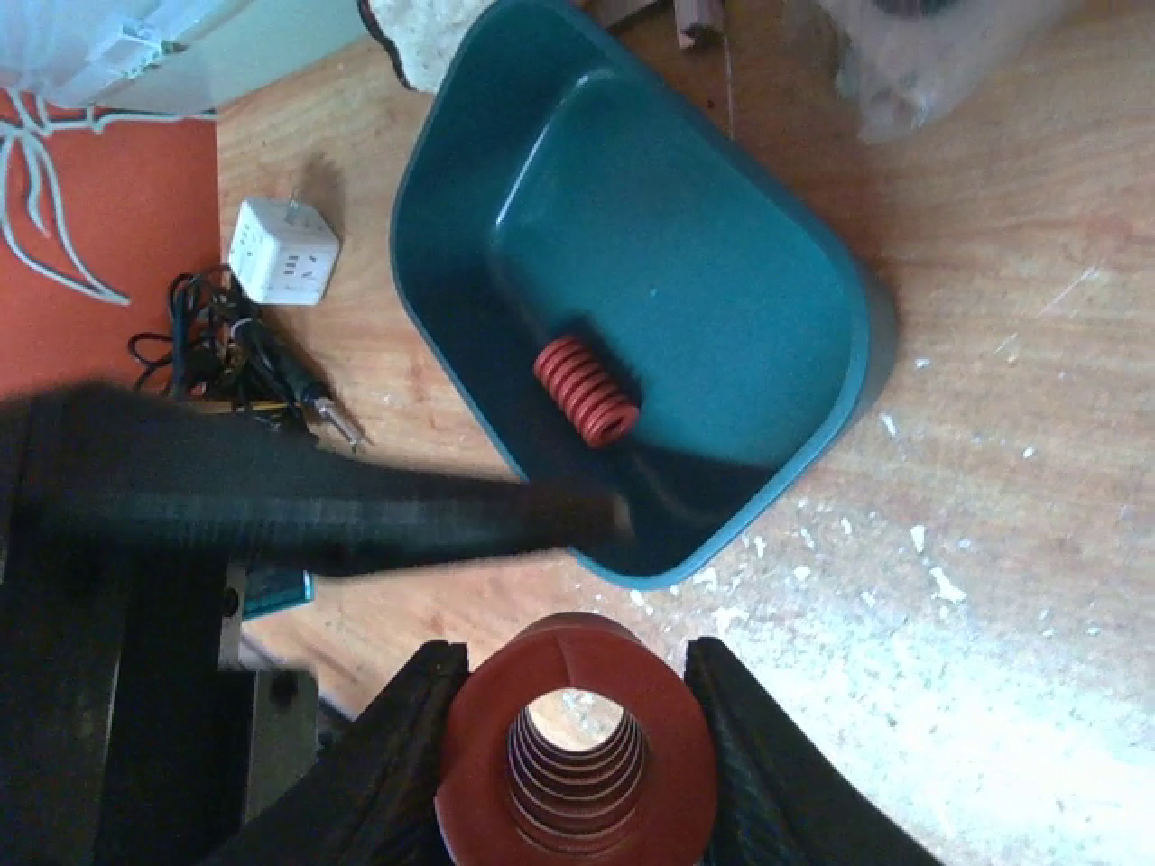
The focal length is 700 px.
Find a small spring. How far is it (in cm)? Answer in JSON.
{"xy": [582, 390], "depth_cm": 33.6}
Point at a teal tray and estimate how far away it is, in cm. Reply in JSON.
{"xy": [722, 253], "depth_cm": 30.7}
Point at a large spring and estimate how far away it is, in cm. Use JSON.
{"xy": [569, 760], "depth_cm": 9.7}
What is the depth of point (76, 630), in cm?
9.5
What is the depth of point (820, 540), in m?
0.292
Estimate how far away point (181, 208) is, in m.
0.691
